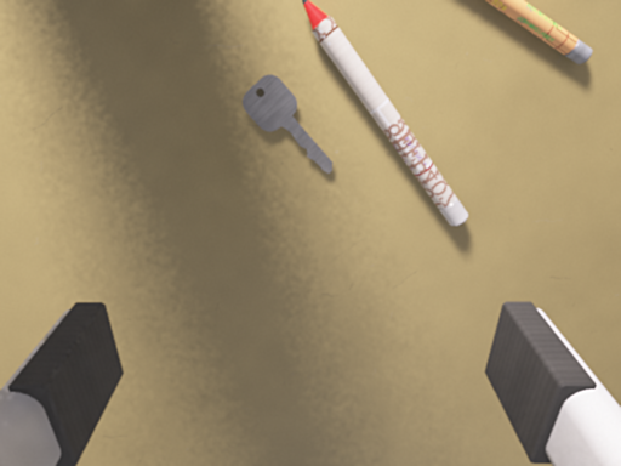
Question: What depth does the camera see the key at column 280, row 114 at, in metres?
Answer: 0.200 m

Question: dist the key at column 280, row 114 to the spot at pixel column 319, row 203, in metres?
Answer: 0.048 m

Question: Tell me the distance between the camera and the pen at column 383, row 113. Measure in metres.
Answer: 0.198 m

